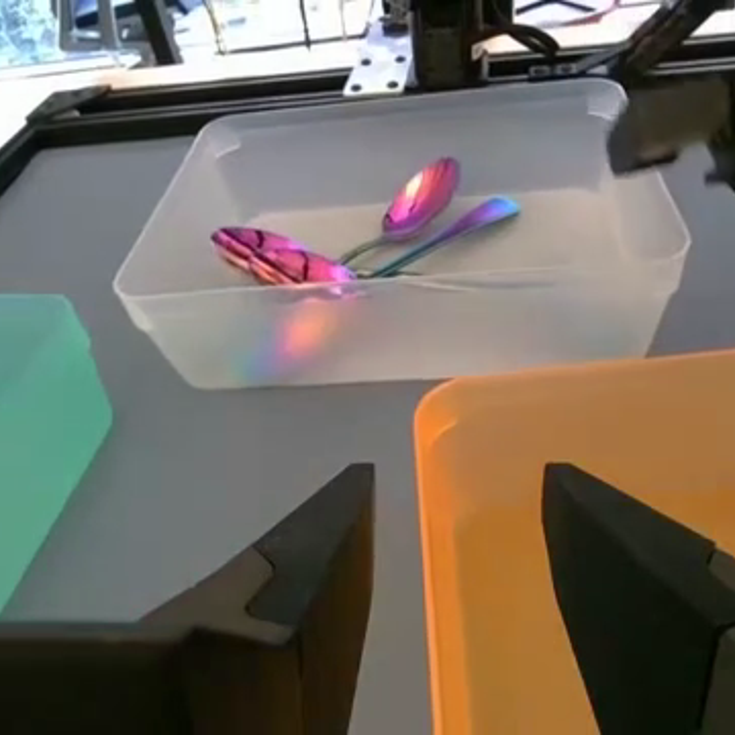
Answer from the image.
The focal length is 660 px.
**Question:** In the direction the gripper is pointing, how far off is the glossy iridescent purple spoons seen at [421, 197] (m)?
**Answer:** roughly 0.318 m

